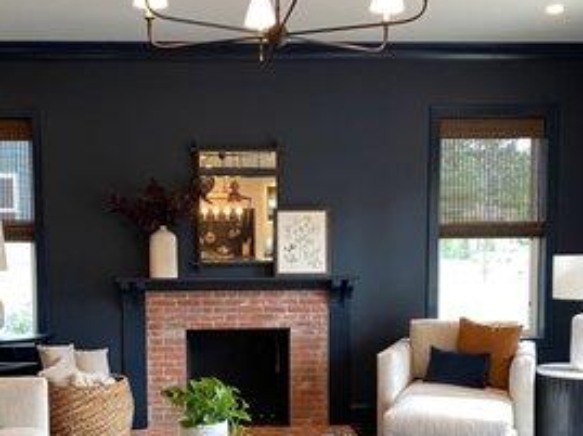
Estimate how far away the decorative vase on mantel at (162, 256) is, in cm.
605.5
